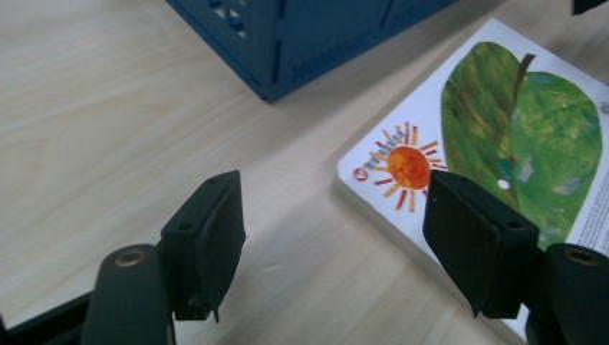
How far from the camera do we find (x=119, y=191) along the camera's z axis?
0.134 m

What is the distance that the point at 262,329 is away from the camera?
0.117 metres

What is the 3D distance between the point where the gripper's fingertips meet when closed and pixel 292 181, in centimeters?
3.8

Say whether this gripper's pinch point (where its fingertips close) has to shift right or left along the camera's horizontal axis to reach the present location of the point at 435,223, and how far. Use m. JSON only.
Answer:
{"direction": "right", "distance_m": 0.029}

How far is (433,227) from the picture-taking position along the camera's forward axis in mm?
93

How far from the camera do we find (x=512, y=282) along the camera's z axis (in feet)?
0.222

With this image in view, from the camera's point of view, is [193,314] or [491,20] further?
[491,20]

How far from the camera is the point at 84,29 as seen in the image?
0.571 feet

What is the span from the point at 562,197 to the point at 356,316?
12.0 centimetres

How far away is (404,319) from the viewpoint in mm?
126

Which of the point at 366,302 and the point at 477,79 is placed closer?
the point at 366,302

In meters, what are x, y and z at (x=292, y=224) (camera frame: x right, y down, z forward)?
(-0.006, 0.023, 0.138)

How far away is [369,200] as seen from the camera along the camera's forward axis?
0.139 m

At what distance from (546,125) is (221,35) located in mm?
187

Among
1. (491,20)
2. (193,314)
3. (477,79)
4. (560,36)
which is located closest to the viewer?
(193,314)

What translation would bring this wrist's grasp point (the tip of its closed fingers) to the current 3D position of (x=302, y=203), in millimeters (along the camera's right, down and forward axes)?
(-11, 7, 31)

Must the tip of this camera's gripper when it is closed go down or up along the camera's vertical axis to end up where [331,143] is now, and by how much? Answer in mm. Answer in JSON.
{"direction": "up", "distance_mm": 23}

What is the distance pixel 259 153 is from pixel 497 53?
17.0 cm

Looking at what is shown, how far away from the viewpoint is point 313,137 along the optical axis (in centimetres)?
16.2

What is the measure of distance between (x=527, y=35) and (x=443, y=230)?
24.2 cm

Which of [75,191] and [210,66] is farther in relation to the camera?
[210,66]

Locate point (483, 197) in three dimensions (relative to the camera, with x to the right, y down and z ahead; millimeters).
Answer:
(46, 6, 80)

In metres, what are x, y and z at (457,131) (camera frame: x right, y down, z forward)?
(0.081, -0.022, 0.164)

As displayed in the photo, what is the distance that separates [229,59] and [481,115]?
144 mm

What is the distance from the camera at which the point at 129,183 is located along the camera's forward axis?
0.448 ft

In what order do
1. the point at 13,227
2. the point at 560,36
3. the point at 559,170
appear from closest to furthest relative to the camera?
the point at 13,227
the point at 559,170
the point at 560,36

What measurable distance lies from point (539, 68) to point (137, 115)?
9.52 inches
